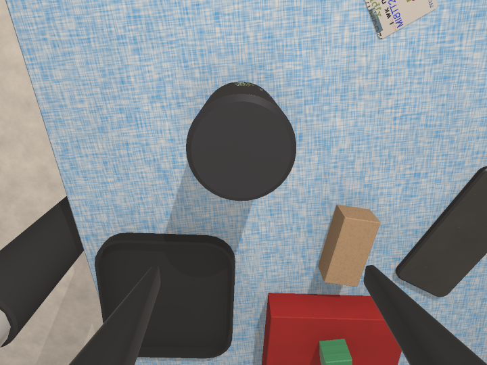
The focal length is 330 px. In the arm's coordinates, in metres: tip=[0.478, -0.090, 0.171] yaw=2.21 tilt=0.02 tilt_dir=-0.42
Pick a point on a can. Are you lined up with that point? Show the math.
Can: at (241, 143)
Going straight down, the gripper lands at: (251, 165)
Offset right in the picture ≈ -0.006 m
Offset up in the picture ≈ 0.015 m
Picture right, in the arm's axes = (cos(yaw), sin(yaw)) = (cos(2.21), sin(2.21)) = (-0.597, 0.803)
Picture up, in the arm's axes = (-sin(yaw), cos(yaw)) = (-0.803, -0.597)
Move = offset right × picture right + offset up × picture up = -0.006 × (-0.597, 0.803) + 0.015 × (-0.803, -0.597) = (-0.008, -0.014) m
Goal = tip + move = (0.478, -0.090) + (-0.008, -0.014) = (0.470, -0.104) m
Length of the move = √((-0.008)² + (-0.014)²) = 0.016 m
Lined up (within 0.02 m)? 0.016 < 0.02, so yes
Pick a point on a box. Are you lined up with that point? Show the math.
Box: at (348, 245)
Going straight down, the gripper lands at: (251, 165)
Offset right in the picture ≈ 0.104 m
Offset up in the picture ≈ -0.112 m
Picture right, in the arm's axes = (cos(yaw), sin(yaw)) = (cos(2.21), sin(2.21)) = (-0.597, 0.803)
Picture up, in the arm's axes = (-sin(yaw), cos(yaw)) = (-0.803, -0.597)
Move = offset right × picture right + offset up × picture up = 0.104 × (-0.597, 0.803) + (-0.112) × (-0.803, -0.597) = (0.028, 0.150) m
Goal = tip + move = (0.478, -0.090) + (0.028, 0.150) = (0.506, 0.060) m
Length of the move = √(0.028² + 0.150²) = 0.153 m
Lined up (within 0.02 m)? 0.153 ≥ 0.02, so no
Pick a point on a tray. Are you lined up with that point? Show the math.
Tray: at (182, 293)
Going straight down, the gripper lands at: (251, 165)
Offset right in the picture ≈ -0.075 m
Offset up in the picture ≈ -0.198 m
Picture right, in the arm's axes = (cos(yaw), sin(yaw)) = (cos(2.21), sin(2.21)) = (-0.597, 0.803)
Picture up, in the arm's axes = (-sin(yaw), cos(yaw)) = (-0.803, -0.597)
Move = offset right × picture right + offset up × picture up = -0.075 × (-0.597, 0.803) + (-0.198) × (-0.803, -0.597) = (0.204, 0.058) m
Goal = tip + move = (0.478, -0.090) + (0.204, 0.058) = (0.682, -0.032) m
Length of the move = √(0.204² + 0.058²) = 0.212 m
Lined up (within 0.02 m)? 0.212 ≥ 0.02, so no
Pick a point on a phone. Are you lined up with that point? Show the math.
Phone: at (450, 242)
Going straight down, the gripper lands at: (251, 165)
Offset right in the picture ≈ 0.226 m
Offset up in the picture ≈ -0.123 m
Picture right, in the arm's axes = (cos(yaw), sin(yaw)) = (cos(2.21), sin(2.21)) = (-0.597, 0.803)
Picture up, in the arm's axes = (-sin(yaw), cos(yaw)) = (-0.803, -0.597)
Move = offset right × picture right + offset up × picture up = 0.226 × (-0.597, 0.803) + (-0.123) × (-0.803, -0.597) = (-0.036, 0.255) m
Goal = tip + move = (0.478, -0.090) + (-0.036, 0.255) = (0.442, 0.165) m
Length of the move = √((-0.036)² + 0.255²) = 0.258 m
Lined up (within 0.02 m)? 0.258 ≥ 0.02, so no
